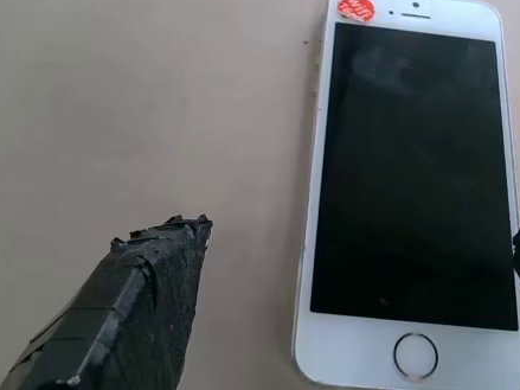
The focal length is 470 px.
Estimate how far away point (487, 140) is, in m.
0.128
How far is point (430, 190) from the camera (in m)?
0.119
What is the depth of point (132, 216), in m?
0.114
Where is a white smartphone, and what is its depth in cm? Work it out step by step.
Location: (413, 189)
Endpoints: (309, 183), (516, 204)
Apparent span = √((516 − 309)² + (204 − 183)²) = 208 px
True span ≈ 5.4 cm
Distance from the camera = focal length × true span / apparent span = 470 × 5.4 / 208 = 12.2 cm
